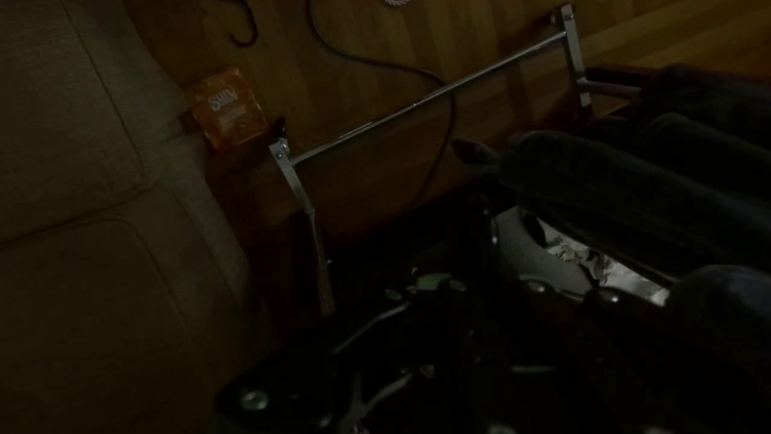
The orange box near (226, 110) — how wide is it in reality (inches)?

5.3 in

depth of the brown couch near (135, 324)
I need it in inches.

24.5 in

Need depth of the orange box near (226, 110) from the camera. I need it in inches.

38.9 in

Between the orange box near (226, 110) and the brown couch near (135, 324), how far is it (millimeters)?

535 mm

